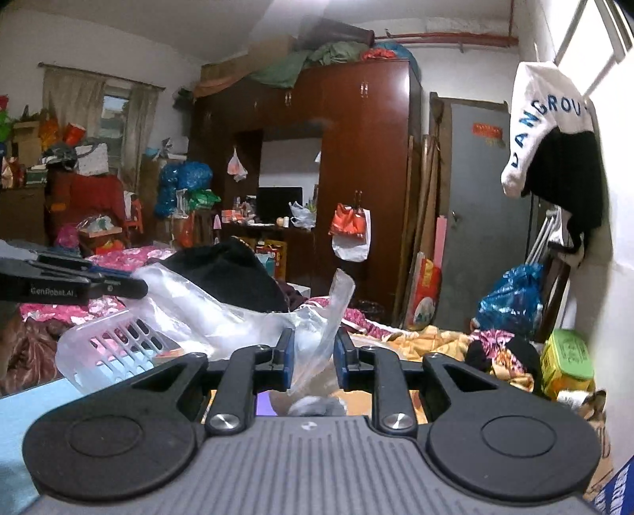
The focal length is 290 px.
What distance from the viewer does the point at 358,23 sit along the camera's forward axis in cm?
246.1

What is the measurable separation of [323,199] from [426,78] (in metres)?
1.680

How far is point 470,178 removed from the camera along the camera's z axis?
7.157 feet

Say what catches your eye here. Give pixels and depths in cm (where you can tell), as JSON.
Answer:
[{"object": "brown wardrobe", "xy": [356, 166], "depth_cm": 235.6}, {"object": "green tin", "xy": [568, 353]}, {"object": "white slotted plastic basket", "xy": [111, 345]}]

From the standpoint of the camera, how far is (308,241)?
2699mm

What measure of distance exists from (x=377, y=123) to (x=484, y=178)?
1019 millimetres

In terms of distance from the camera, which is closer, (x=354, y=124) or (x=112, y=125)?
(x=354, y=124)

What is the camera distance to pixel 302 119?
2.523 m

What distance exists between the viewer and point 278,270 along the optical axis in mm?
2795

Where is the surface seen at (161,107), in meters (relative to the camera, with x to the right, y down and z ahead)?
(-2.042, -2.101, 3.176)

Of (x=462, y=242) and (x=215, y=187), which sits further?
(x=215, y=187)

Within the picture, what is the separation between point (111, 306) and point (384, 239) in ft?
6.443

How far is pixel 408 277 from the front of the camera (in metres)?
2.448

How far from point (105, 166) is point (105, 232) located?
764 mm

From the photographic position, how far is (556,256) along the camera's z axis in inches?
44.32

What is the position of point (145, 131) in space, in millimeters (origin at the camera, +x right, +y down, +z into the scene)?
(-2166, -1717, 3093)

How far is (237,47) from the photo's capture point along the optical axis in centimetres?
311.0

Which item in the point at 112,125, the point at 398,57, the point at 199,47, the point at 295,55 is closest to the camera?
the point at 398,57
